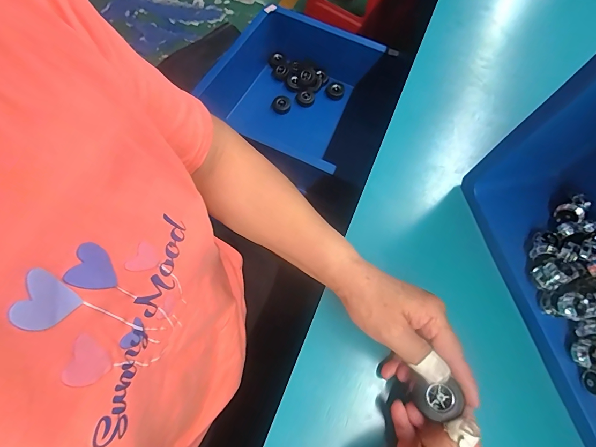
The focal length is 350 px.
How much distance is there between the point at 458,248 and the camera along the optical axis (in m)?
0.418

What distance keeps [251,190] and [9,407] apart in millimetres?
232

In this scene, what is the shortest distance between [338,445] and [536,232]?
289 mm

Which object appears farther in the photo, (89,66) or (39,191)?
(89,66)

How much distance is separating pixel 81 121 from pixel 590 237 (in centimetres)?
45.6

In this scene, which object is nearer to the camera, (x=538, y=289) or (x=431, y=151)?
(x=538, y=289)

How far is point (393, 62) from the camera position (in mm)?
703

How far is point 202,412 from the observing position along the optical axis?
397 mm

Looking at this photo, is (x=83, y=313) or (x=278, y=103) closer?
(x=83, y=313)

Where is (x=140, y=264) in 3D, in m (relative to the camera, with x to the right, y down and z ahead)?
(-0.104, 0.027, 0.231)

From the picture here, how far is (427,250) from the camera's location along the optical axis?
0.457 m

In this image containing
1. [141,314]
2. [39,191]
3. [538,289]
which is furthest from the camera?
[538,289]

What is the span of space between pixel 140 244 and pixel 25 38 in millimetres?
126

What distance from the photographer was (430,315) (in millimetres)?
284

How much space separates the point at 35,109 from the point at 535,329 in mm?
443

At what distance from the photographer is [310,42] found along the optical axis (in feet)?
2.517

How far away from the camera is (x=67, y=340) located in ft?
0.623

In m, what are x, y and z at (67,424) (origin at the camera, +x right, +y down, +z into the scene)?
(-0.125, 0.109, 0.190)

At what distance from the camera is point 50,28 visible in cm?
18.9

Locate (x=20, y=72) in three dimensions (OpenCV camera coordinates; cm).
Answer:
(-14.2, -7.7, 17.8)

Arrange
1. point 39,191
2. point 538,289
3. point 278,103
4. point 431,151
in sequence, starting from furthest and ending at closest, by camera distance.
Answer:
point 278,103, point 431,151, point 538,289, point 39,191

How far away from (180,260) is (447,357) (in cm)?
22.5

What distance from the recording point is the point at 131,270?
0.225 meters
